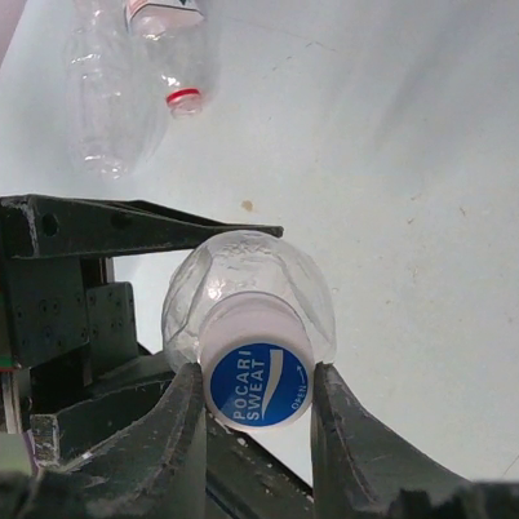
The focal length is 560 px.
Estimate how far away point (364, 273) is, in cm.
43.3
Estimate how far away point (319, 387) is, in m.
0.125
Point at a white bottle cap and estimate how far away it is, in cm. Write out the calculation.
Pixel: (257, 362)
Edge pixels: (245, 293), (268, 427)
Size in pixels = sqrt((268 - 245)**2 + (427 - 293)**2) = 136 px
True size ~ 3.5 cm
Distance from the camera = focal length * true size / size in pixels = 560 * 3.5 / 136 = 14.4 cm
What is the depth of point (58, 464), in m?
0.198
